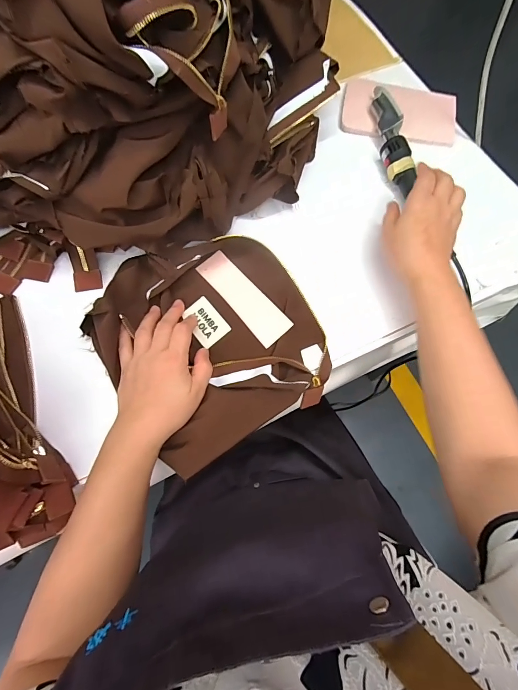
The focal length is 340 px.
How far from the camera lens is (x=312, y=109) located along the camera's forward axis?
1.577 feet

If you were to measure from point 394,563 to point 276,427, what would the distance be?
0.343m

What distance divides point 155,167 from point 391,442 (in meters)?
1.015

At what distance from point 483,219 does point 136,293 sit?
1.602 feet

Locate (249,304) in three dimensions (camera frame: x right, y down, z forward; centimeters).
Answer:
(-1.2, -5.2, 43.9)

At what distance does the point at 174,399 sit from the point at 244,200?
28.8 cm

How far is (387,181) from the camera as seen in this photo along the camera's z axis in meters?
0.502

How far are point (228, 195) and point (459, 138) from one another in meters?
0.382

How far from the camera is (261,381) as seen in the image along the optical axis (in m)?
0.383

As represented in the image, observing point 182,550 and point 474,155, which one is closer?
point 182,550

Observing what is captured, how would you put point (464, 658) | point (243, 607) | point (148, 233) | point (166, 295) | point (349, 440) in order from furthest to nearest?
point (349, 440), point (166, 295), point (148, 233), point (243, 607), point (464, 658)

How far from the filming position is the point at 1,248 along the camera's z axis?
447 mm

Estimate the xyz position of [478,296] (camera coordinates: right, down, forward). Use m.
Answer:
(0.294, -0.065, 0.455)

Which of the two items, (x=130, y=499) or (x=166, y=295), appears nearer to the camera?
(x=130, y=499)

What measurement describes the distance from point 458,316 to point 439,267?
61 millimetres

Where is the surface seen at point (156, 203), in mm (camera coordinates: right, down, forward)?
(-119, -165, 395)

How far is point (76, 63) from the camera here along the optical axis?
292 mm

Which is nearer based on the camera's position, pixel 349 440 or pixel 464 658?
pixel 464 658

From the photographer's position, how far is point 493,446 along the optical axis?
1.018ft

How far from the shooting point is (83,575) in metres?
0.300

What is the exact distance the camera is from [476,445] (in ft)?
1.049

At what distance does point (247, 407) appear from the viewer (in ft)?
1.234

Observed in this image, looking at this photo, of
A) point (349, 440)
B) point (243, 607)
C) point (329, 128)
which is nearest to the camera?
point (243, 607)
